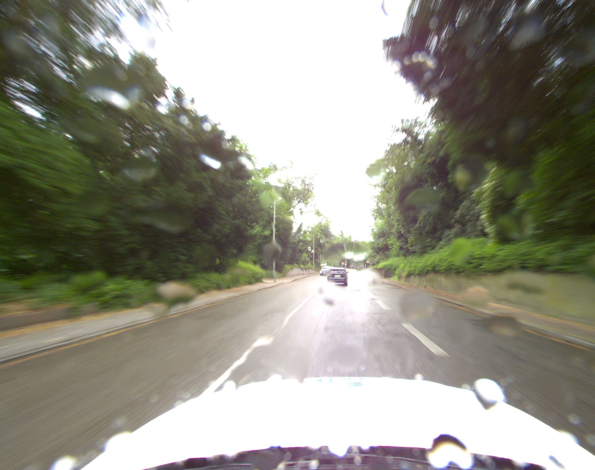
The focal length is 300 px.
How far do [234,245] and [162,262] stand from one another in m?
12.3

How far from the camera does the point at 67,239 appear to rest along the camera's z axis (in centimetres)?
1279

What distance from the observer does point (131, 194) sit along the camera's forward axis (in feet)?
39.9

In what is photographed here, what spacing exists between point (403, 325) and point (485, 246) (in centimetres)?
831

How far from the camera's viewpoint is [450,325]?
7.32 meters

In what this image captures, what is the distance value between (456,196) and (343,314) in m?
16.1

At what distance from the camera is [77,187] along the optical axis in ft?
32.5

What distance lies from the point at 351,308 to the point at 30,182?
977cm

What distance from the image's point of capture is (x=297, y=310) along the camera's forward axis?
10901mm

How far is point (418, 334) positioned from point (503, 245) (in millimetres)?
7196

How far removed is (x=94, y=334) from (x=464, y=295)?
1439 cm

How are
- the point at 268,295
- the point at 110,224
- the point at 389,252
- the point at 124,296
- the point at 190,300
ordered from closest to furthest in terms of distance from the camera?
the point at 110,224
the point at 124,296
the point at 190,300
the point at 268,295
the point at 389,252

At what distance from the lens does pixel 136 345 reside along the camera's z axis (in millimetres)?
6692

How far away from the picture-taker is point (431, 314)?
9081mm

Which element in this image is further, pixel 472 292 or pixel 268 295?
pixel 268 295

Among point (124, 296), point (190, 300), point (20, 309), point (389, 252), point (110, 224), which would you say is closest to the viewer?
point (20, 309)

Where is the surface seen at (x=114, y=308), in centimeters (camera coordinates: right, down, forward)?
(-663, 272, 1174)

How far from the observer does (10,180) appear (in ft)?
35.4

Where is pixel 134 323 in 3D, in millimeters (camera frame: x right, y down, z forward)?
(-4780, 2648, 9376)

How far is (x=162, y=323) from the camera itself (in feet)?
31.0

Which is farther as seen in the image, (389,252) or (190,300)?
(389,252)

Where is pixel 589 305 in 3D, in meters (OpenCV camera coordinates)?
(7.17, 1.68, 6.27)
